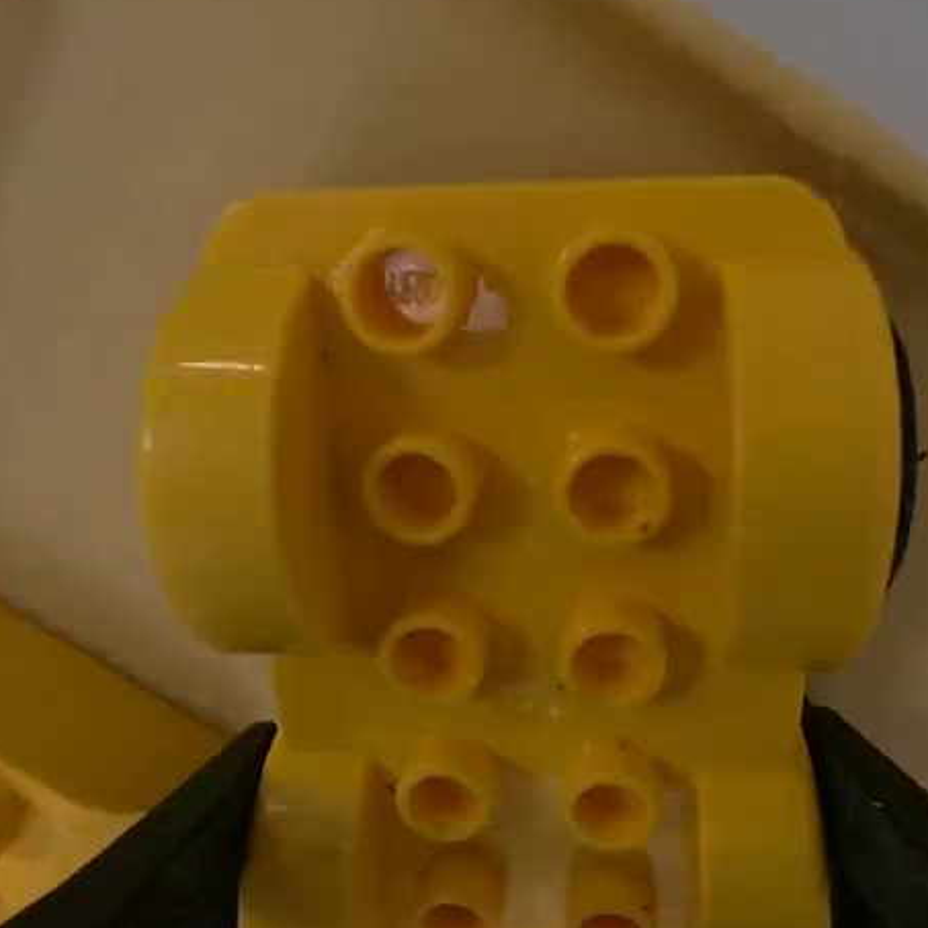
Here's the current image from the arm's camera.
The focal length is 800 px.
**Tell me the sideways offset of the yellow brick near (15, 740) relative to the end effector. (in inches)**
left: 2.3in

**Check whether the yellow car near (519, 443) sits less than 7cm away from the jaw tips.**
yes

